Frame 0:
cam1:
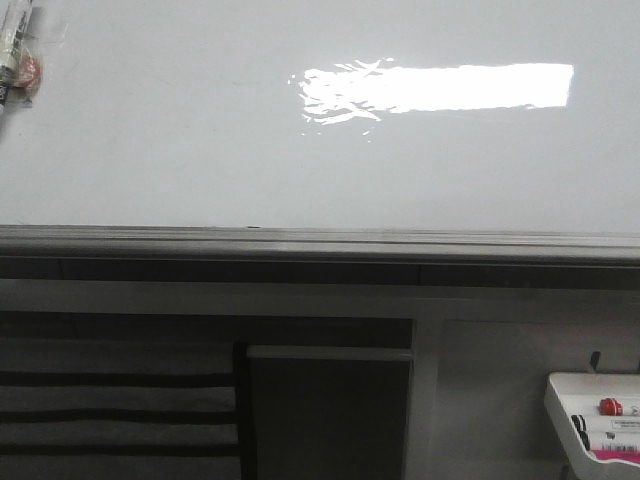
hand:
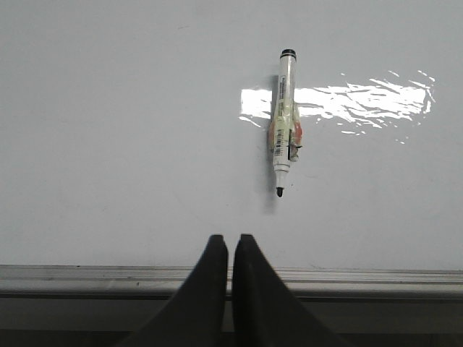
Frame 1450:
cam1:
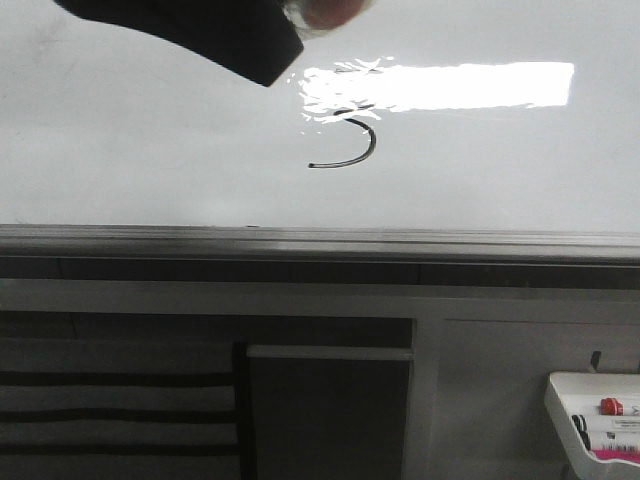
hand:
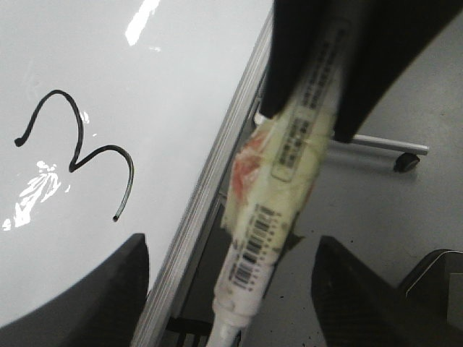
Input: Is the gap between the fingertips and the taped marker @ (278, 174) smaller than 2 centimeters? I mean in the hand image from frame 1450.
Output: No.
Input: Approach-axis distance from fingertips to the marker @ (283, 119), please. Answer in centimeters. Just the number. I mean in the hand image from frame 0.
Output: 19.9
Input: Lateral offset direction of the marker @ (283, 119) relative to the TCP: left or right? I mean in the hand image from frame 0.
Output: right
